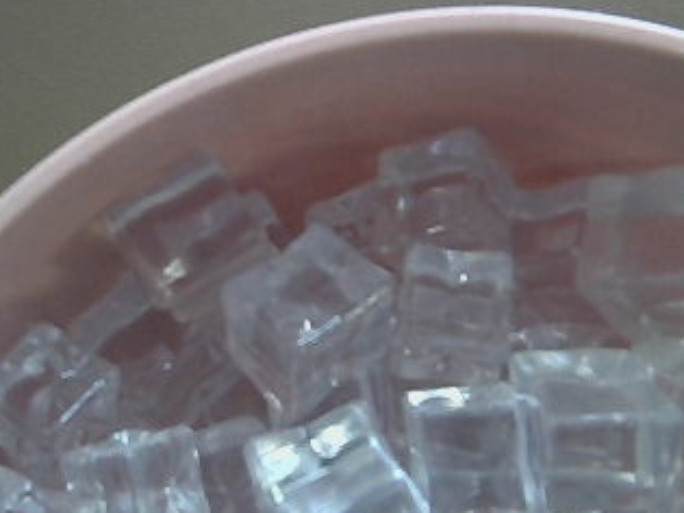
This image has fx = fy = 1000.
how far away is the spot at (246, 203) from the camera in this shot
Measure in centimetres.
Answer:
17.7 centimetres
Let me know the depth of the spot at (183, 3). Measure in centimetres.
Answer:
22.8 centimetres
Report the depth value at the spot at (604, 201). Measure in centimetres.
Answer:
18.9 centimetres
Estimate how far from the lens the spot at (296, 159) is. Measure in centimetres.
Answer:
18.0 centimetres
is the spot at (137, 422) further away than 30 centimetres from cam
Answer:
no
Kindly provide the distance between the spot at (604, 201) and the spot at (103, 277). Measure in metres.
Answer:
0.092 metres
